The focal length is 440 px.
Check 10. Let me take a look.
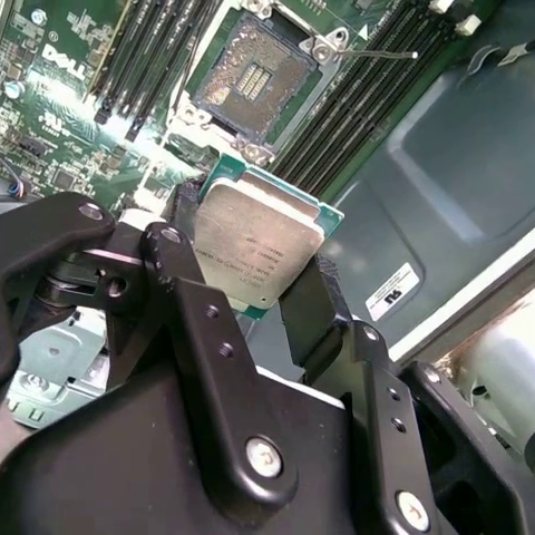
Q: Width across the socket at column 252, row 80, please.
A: 48 millimetres
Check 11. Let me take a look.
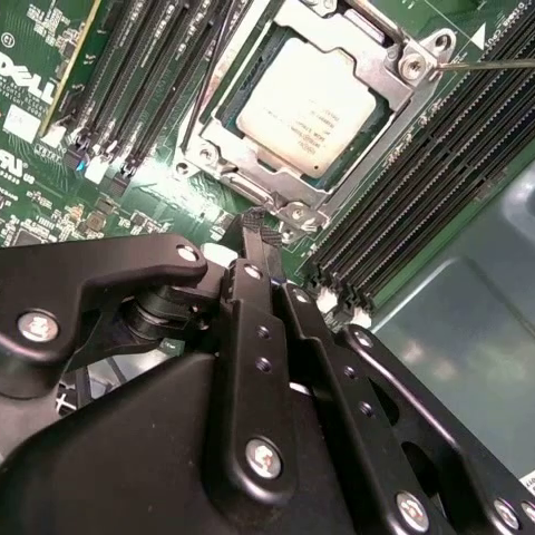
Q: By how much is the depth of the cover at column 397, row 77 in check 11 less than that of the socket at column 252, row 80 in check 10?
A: 97 millimetres
